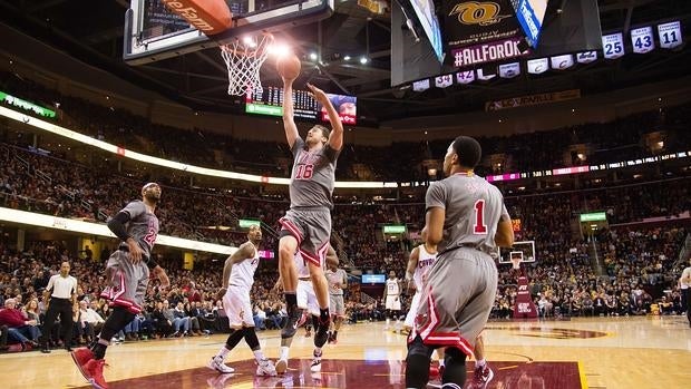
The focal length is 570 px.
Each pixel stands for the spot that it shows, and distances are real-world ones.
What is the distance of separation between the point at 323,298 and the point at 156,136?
96.6 ft

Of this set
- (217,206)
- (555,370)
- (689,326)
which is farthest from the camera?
(217,206)

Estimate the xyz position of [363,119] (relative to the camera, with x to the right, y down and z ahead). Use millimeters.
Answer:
(1278, -5191, 39750)

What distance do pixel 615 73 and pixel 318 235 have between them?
113 ft

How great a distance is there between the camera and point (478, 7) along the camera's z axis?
11.4 m

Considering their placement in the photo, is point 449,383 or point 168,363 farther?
point 168,363

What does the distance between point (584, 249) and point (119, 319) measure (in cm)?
3099

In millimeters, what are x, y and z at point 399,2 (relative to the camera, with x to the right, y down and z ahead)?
(1185, -4204, 12539)

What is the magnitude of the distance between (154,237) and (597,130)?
35847 mm

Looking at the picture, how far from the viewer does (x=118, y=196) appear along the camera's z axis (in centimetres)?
2819

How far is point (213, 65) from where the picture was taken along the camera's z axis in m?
30.1

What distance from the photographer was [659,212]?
1284 inches

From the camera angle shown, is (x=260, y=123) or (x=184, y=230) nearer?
(x=184, y=230)

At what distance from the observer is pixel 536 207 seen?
37312 mm

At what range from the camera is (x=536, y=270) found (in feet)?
100

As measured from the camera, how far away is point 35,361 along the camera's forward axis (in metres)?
8.75

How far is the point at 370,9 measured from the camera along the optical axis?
18922 millimetres

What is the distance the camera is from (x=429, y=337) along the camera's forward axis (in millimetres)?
2924

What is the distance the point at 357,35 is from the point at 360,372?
77.5 ft

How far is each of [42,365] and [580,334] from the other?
1015cm

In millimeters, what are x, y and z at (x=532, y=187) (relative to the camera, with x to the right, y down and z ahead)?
(12702, -455, 38906)

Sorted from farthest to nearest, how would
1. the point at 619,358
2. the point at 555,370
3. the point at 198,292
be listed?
the point at 198,292 → the point at 619,358 → the point at 555,370

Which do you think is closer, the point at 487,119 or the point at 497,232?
the point at 497,232
